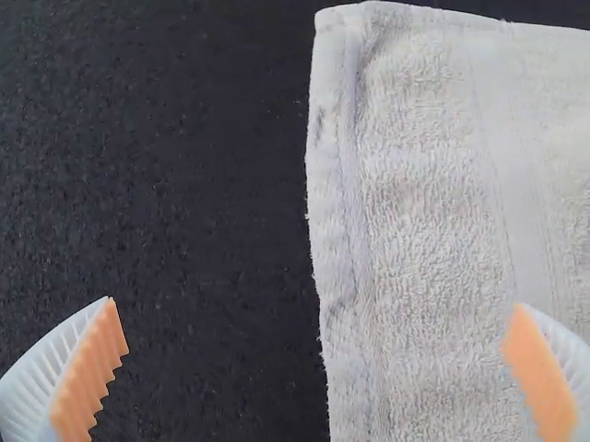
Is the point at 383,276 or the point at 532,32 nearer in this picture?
the point at 383,276

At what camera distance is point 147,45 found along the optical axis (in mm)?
200

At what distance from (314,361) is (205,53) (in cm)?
13.1

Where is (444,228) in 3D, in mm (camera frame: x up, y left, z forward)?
(0, -44, 171)

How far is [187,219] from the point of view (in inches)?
6.83

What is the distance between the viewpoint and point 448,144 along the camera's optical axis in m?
0.18

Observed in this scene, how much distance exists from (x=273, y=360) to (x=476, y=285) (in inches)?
2.83

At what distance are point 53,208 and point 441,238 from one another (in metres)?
0.15

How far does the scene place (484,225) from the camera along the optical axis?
0.564 feet

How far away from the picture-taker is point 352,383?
15.5 cm

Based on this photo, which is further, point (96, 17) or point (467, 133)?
point (96, 17)

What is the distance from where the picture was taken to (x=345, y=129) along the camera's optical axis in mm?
183

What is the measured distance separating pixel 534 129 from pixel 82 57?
201 millimetres

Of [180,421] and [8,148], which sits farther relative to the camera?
[8,148]

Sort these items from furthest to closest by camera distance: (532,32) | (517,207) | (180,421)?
(532,32), (517,207), (180,421)

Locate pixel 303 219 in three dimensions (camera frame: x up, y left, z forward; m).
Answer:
(0.004, 0.005, 0.174)

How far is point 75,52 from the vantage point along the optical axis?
0.20 metres

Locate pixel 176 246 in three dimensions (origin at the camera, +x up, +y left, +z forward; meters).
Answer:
(-0.006, 0.049, 0.171)

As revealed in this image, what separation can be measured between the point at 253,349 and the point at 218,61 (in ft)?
0.38

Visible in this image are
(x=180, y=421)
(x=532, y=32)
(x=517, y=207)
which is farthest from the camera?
(x=532, y=32)

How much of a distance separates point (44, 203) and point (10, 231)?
0.067 ft

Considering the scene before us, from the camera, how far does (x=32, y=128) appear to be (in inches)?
7.39

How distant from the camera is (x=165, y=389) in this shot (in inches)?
6.09
